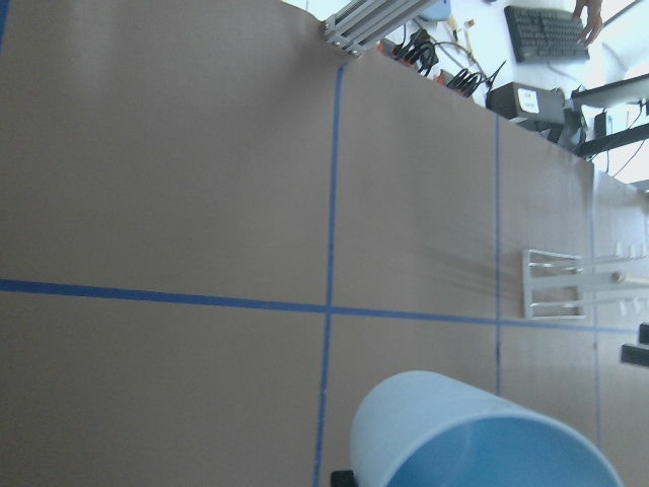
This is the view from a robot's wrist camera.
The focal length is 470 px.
[request] With the surface at (117, 222) as zero, what's the depth of the surface at (383, 321)? Reply in plain English.
[reply] Approximately 208 millimetres.
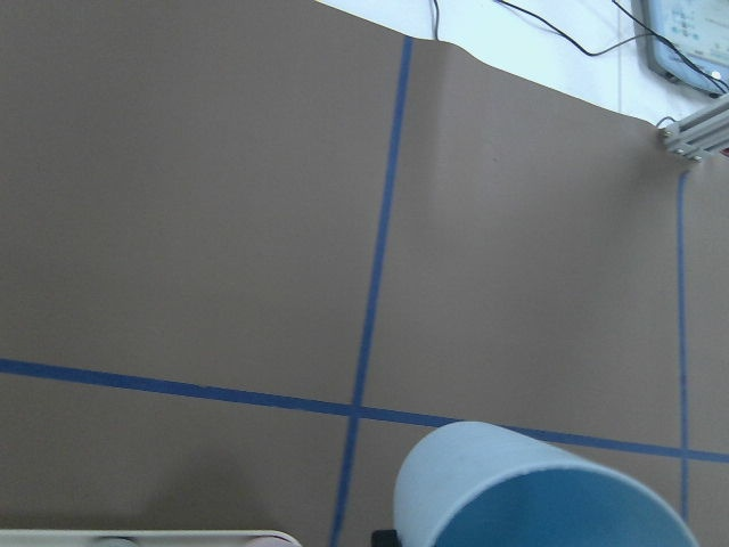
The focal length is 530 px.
[request] With the surface at (305, 374) as zero, what's the depth of the surface at (362, 21)? Reply in plain English.
[reply] Approximately 98 millimetres.
